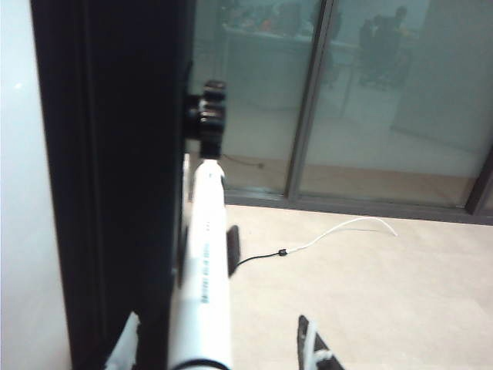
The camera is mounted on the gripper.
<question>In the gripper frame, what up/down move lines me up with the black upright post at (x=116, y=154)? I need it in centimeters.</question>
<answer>You'd move 4.2cm up.</answer>
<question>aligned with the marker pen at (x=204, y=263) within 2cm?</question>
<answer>yes</answer>
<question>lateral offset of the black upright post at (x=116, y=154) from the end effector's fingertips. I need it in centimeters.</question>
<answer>Something like 2.5cm left.</answer>
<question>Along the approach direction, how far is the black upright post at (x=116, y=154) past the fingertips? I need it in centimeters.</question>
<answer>1.6cm from the fingertips.</answer>
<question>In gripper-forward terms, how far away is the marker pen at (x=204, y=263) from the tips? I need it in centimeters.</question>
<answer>About 1.6cm along the axis.</answer>
